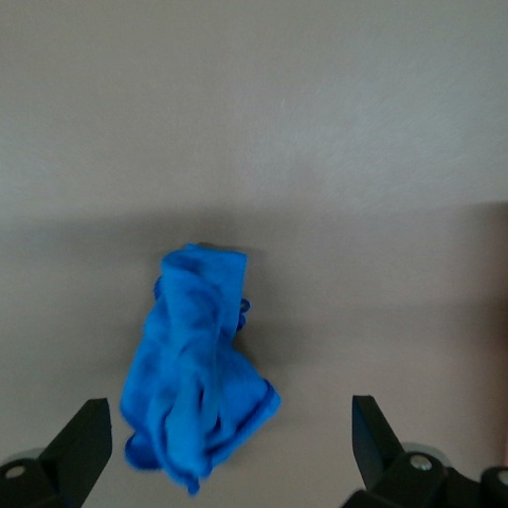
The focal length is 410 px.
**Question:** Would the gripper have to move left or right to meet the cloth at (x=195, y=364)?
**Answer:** left

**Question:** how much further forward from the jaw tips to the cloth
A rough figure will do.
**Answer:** 0.06 metres.

